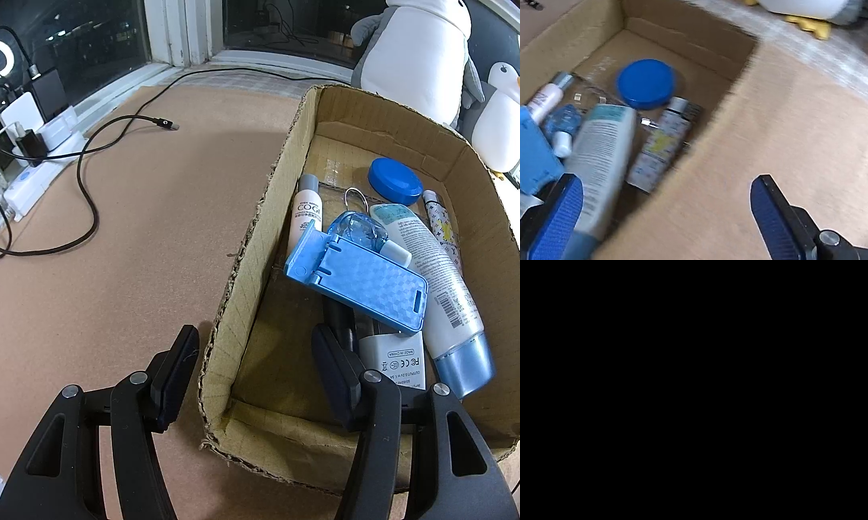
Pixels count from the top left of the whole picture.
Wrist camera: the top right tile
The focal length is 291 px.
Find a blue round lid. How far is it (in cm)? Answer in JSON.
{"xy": [647, 82], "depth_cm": 24.5}
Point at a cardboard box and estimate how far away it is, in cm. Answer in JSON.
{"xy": [589, 21], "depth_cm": 27.2}
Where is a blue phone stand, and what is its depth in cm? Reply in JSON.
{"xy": [528, 148], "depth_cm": 20.5}
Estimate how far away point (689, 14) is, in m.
0.245
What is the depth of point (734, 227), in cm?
19.2
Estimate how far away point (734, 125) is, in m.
0.241
